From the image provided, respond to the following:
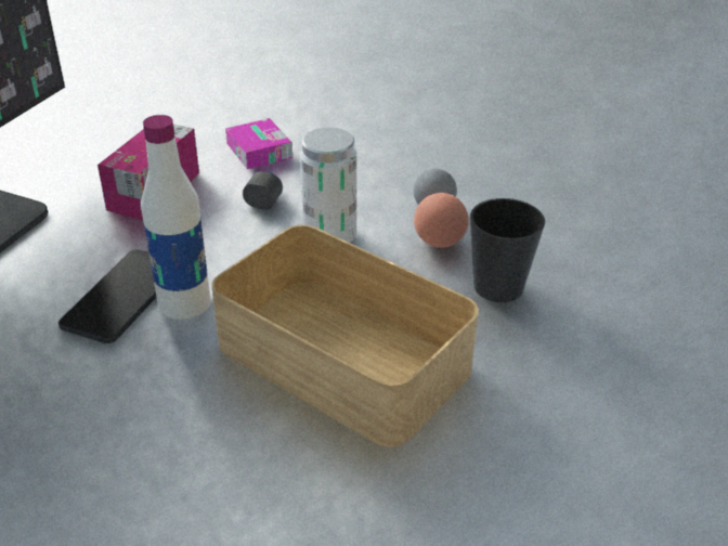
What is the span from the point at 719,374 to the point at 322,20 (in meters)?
1.05

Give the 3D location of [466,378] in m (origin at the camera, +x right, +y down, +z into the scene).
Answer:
(0.105, 0.108, 0.907)

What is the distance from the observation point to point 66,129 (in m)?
1.33

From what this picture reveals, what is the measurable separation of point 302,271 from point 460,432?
0.930 feet

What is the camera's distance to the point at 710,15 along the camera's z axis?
66.93 inches

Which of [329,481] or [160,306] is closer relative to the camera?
[329,481]

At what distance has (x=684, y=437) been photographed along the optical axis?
85.3cm

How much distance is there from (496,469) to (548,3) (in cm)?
119.4

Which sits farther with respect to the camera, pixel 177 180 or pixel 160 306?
pixel 160 306

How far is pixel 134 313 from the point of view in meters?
0.98

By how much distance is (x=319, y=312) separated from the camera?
98.9 centimetres

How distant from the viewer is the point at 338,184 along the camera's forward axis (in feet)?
3.38

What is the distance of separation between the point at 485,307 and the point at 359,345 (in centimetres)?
15.9

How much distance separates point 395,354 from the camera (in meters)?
0.94

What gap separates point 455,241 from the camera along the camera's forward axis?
1069mm

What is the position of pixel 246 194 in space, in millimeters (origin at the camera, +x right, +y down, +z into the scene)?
(-154, -103, 1149)
